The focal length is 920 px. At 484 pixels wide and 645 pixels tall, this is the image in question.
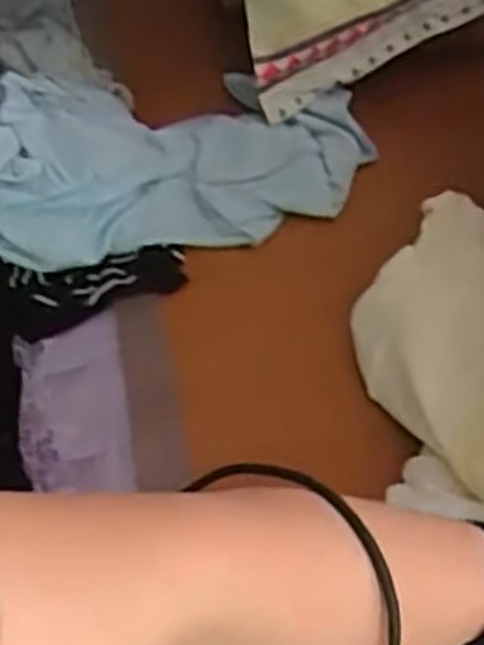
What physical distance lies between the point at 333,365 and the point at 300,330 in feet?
0.129

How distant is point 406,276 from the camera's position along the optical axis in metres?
0.727

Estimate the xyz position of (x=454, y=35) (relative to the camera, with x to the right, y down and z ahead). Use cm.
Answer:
(21.6, -29.1, 97.5)

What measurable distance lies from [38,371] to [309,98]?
1.248ft

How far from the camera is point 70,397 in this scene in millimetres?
763

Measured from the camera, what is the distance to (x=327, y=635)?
0.348 meters

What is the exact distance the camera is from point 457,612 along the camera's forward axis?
39.6 cm

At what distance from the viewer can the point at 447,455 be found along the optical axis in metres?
0.632

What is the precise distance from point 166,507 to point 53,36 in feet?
2.532

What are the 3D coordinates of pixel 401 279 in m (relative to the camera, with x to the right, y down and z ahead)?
(0.124, -0.032, 0.726)

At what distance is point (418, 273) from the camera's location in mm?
716

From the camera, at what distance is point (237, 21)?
1178 millimetres

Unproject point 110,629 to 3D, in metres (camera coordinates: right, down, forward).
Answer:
(-0.045, 0.106, 0.309)

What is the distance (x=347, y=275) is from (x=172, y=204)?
17.2 centimetres

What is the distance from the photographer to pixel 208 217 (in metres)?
0.824

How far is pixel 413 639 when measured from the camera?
39.4 centimetres
